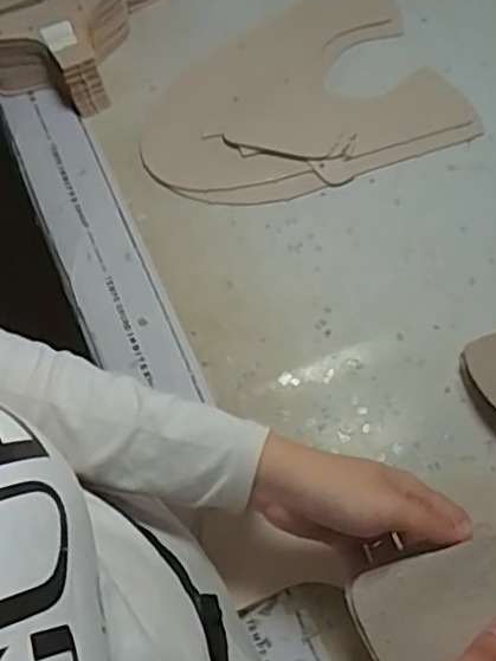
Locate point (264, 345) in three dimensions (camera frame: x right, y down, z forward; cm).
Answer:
(1.3, 1.2, 51.7)

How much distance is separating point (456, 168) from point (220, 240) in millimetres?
204

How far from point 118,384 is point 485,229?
0.320m

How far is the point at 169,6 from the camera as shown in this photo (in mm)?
648

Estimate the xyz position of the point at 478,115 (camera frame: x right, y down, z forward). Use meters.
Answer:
(0.197, -0.183, 0.572)

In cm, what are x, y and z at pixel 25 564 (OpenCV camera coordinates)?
(-6.3, 6.7, 20.0)

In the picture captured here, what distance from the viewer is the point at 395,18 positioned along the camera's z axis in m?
0.615

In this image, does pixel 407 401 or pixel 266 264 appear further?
pixel 266 264

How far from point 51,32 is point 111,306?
0.235 metres

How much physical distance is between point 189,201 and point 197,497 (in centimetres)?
28.1

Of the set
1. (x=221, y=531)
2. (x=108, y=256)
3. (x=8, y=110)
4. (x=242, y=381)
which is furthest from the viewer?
(x=8, y=110)

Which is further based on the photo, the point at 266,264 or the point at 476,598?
the point at 266,264

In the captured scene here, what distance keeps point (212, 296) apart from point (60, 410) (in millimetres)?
191

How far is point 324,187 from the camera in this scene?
1.852ft

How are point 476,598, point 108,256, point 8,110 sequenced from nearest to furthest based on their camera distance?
point 476,598 → point 108,256 → point 8,110

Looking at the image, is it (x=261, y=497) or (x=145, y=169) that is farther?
(x=145, y=169)

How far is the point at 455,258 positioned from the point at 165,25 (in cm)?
34.5

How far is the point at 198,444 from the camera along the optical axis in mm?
367

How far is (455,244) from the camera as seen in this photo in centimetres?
53.2

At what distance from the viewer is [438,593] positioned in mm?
363

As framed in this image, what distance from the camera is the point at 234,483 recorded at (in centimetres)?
36.8

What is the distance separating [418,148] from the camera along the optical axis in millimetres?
568

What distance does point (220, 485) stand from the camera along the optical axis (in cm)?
37.0
